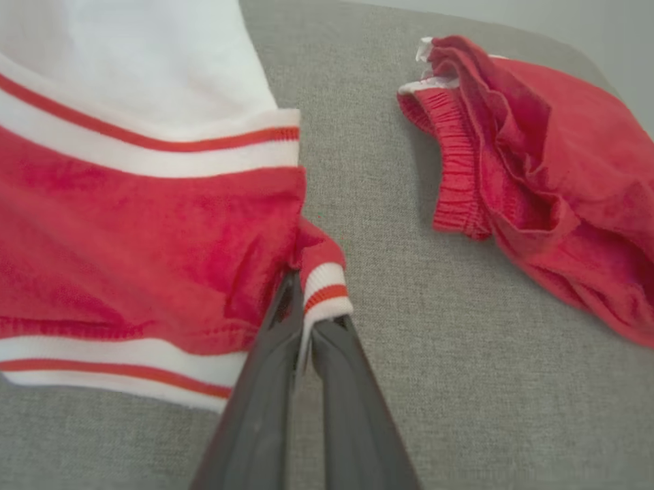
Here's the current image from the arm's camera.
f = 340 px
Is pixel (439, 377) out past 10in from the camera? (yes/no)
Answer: No.
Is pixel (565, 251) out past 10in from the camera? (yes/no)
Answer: No.
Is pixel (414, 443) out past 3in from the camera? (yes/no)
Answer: Yes.
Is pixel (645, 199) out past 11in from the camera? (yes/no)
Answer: No.
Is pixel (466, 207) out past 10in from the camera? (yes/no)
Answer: No.
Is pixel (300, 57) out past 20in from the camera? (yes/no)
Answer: No.
